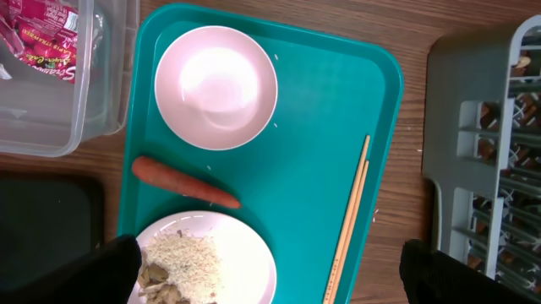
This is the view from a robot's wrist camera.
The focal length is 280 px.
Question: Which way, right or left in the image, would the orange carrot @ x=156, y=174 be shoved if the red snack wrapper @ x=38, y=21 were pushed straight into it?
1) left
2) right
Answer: 2

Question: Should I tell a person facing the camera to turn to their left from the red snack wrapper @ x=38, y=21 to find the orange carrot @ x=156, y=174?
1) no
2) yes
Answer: 2

